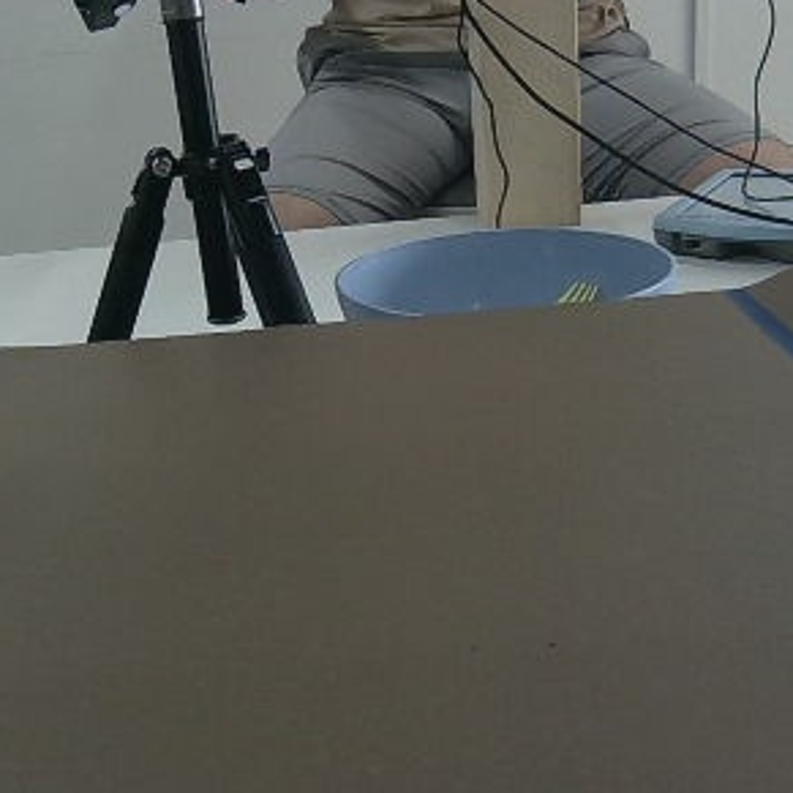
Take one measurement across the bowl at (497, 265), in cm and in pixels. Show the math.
Real size ~ 19.6 cm
Edge pixels: (335, 283), (669, 253)
Size in pixels = sqrt((669 - 335)**2 + (283 - 253)**2) = 335 px
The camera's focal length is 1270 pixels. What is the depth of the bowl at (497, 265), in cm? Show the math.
Distance = focal length * real size / size in pixels = 1270 * 19.6 / 335 = 74.3 cm
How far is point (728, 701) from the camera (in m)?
0.32
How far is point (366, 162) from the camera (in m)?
1.44
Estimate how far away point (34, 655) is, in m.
0.37
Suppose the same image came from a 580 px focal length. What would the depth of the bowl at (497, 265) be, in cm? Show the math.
Distance = focal length * real size / size in pixels = 580 * 19.6 / 335 = 33.9 cm
